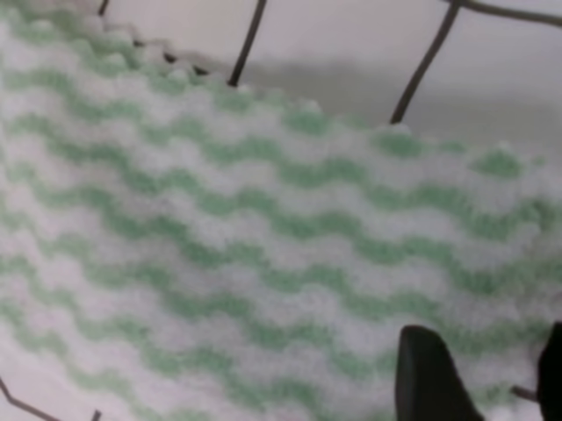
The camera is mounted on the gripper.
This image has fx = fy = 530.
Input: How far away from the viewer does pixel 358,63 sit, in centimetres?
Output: ~14.4 cm.
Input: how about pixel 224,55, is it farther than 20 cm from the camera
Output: No.
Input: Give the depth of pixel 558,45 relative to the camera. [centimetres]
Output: ~12.8 cm.
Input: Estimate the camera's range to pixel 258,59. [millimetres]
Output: ~153 mm.
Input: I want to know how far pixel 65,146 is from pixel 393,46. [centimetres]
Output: ~9.9 cm.
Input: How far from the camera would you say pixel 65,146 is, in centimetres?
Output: ~16.2 cm.
